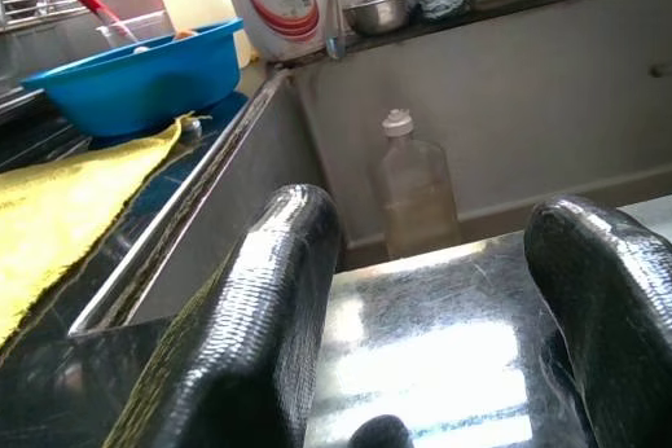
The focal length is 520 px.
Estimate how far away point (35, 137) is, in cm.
48.3
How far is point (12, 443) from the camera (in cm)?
12.1
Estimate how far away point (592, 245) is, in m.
0.079
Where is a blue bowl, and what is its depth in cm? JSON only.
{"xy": [135, 77], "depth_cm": 37.0}
